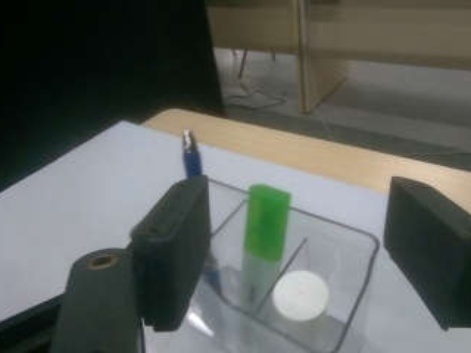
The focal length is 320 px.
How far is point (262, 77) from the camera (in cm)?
231.9
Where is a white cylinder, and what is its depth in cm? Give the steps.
Pixel: (300, 294)
Opposite edges: (274, 304), (323, 311)
Apparent size = √((323 − 274)² + (311 − 304)²) = 49 px
Real size ≈ 2.3 cm
Depth = focal length × real size ÷ apparent size = 320 × 2.3 ÷ 49 = 15.0 cm
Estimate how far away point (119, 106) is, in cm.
104.5
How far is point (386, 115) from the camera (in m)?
1.774
